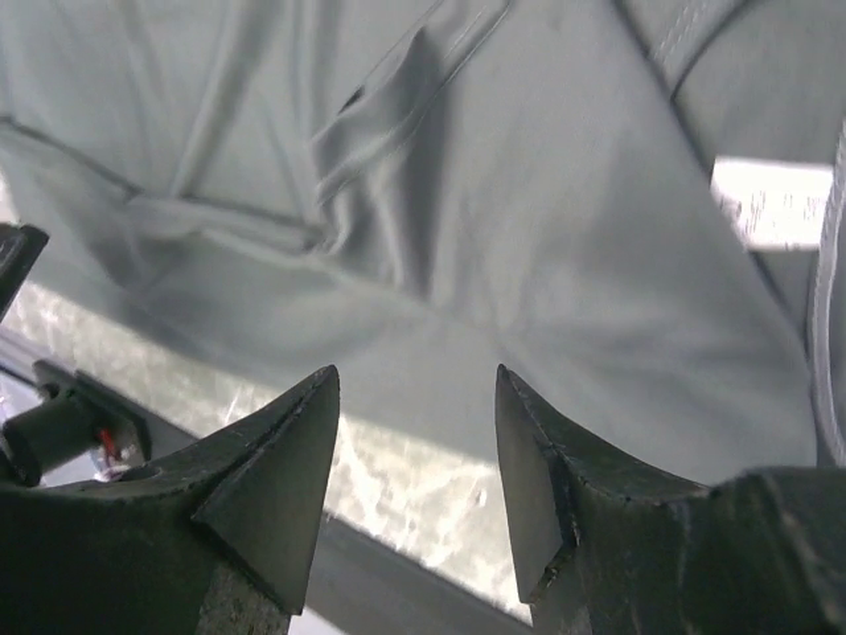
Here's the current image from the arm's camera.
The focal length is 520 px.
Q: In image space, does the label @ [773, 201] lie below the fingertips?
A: no
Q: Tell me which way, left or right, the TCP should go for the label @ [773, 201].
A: right
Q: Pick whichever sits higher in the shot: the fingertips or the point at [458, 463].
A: the fingertips
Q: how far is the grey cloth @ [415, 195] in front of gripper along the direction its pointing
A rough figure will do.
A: 9 cm
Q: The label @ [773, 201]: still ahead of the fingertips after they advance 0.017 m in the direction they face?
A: yes
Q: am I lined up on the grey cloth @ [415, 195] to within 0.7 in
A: yes
